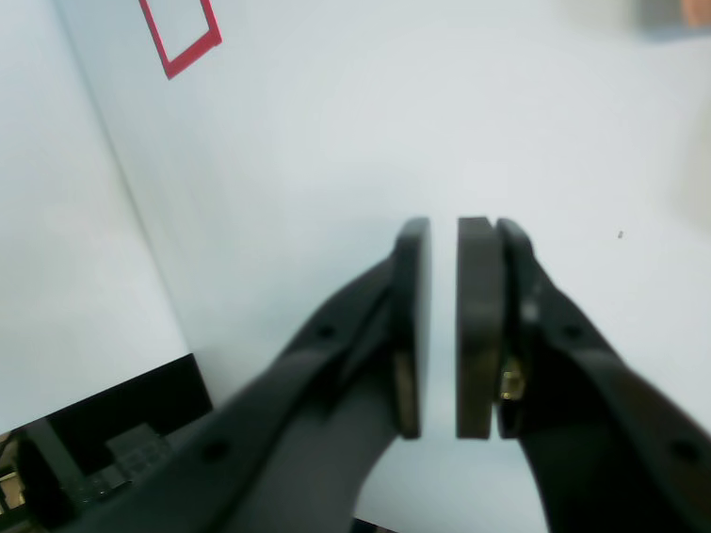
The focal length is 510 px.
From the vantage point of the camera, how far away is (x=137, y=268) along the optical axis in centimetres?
53.5

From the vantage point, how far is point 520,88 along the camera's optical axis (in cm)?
20.1

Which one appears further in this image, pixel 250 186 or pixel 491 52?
pixel 250 186

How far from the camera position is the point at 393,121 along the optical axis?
263 millimetres

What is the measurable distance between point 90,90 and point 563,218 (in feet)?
1.552

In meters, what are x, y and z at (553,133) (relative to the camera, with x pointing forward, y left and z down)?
(0.195, -0.079, -0.053)

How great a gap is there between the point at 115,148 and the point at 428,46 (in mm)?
396

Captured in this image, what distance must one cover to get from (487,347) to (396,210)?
0.195m

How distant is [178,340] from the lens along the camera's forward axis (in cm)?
55.2

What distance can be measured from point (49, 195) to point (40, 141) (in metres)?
0.046

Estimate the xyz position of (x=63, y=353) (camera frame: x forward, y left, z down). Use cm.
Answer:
(50.8, 25.2, 7.8)

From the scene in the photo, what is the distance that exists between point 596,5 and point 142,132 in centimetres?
40.7

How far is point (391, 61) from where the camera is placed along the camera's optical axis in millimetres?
252

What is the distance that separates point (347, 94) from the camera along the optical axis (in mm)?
283

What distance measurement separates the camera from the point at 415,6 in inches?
9.13

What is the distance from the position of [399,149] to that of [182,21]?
0.208 meters

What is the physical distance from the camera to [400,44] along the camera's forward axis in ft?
0.804

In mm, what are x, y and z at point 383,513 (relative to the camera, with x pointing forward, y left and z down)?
(396, -23, 193)

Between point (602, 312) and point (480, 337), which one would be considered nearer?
point (480, 337)

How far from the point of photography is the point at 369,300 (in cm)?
9.4

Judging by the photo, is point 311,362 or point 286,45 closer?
point 311,362

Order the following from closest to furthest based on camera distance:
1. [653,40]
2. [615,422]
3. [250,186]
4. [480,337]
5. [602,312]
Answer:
[615,422] < [480,337] < [653,40] < [602,312] < [250,186]

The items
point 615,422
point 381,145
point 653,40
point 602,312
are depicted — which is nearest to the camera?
point 615,422
